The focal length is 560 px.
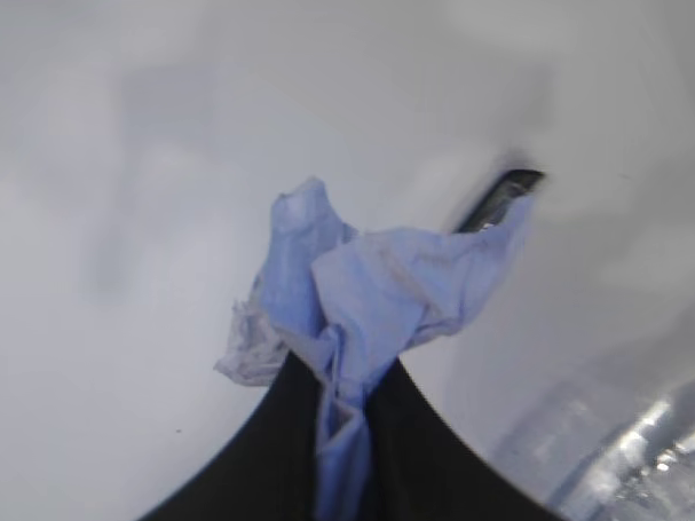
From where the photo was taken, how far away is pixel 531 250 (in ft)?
0.722

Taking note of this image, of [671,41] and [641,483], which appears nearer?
[671,41]

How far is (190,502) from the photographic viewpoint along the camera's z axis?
0.067 metres

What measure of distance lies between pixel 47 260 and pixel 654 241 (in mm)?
232

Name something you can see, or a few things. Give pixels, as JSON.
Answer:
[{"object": "paper", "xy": [365, 291]}]

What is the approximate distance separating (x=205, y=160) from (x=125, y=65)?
1.70 inches

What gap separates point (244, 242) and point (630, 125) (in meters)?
0.154

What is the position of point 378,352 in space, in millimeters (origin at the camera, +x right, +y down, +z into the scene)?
(5, 15, 95)

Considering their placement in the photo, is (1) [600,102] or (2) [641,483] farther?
(2) [641,483]

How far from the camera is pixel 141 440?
0.728 ft

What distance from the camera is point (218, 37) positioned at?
201mm

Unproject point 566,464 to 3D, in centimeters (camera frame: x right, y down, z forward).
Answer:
(8.9, 8.3, 23.3)

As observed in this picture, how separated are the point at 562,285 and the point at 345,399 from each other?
0.152 m

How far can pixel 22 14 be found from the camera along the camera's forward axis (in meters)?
0.196

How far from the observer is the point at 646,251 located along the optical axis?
22.3 centimetres

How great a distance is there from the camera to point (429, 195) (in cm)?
21.4

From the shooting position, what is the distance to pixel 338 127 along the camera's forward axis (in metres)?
0.209
